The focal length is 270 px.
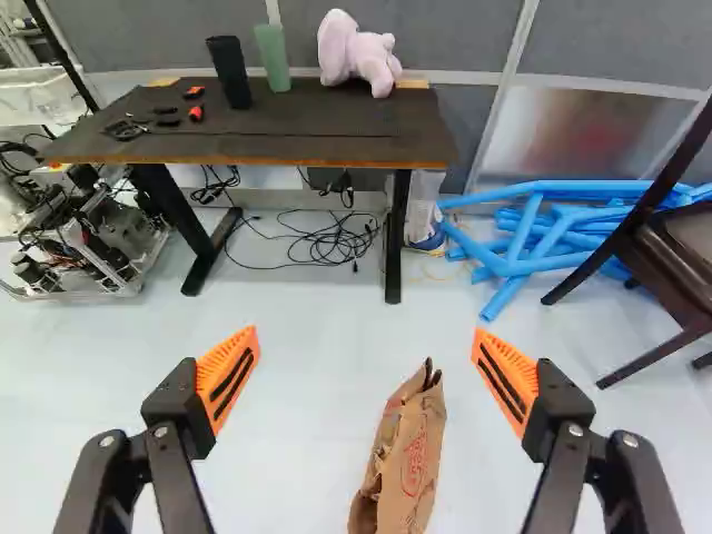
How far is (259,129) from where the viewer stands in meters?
0.750

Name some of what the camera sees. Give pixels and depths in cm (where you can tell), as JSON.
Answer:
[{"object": "black cup", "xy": [231, 73], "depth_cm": 75.0}, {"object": "floor", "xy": [299, 402], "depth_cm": 90.4}, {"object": "dark worktop", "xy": [299, 127], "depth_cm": 76.3}, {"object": "brown paper bag", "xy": [407, 467], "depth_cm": 60.8}, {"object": "dark wooden chair", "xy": [679, 239]}]

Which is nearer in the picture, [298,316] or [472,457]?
[472,457]

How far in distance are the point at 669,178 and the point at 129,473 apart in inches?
43.96

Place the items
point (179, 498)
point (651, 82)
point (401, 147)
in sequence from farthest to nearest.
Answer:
1. point (651, 82)
2. point (401, 147)
3. point (179, 498)

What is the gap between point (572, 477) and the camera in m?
0.089

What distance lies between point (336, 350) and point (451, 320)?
48.2 cm

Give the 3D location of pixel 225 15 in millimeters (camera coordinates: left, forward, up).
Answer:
(523, 951, 966)

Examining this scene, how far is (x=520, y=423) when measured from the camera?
126 mm

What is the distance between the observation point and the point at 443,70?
1040 mm

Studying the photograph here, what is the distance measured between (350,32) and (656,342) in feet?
5.366

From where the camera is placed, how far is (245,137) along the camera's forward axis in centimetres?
72.0

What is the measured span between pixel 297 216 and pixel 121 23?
1002mm

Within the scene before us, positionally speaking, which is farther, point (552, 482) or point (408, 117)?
point (408, 117)

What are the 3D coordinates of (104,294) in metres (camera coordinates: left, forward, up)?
(1.107, 1.099, -0.069)

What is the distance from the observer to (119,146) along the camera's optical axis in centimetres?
68.6

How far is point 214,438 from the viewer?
0.408 ft

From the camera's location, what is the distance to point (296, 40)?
39.24 inches
